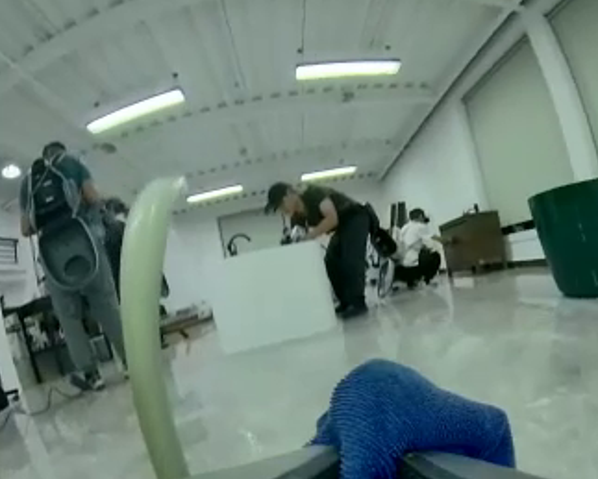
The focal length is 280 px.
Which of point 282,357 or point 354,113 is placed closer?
point 282,357

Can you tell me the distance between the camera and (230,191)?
599.5 centimetres

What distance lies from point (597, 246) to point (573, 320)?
0.41 metres

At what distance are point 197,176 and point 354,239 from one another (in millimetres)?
4559

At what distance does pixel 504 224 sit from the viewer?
10.226ft

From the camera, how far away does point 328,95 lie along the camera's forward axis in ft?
12.64

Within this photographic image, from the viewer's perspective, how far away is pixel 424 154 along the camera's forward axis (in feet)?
15.91

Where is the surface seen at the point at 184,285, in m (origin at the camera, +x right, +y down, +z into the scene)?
(-2.538, 0.929, 6.174)

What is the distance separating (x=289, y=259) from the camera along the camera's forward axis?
1727mm

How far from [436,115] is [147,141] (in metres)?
4.31

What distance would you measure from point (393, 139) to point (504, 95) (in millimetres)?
2877

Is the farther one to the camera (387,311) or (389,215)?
(389,215)

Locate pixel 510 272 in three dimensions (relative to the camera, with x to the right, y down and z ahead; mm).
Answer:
(2152, 253, 2356)

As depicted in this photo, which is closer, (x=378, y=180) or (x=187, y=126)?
(x=187, y=126)

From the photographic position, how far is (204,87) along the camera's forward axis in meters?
3.43

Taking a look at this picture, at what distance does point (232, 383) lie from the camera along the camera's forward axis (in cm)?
100.1

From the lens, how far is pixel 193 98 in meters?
3.58

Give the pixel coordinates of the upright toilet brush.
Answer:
[145, 330]
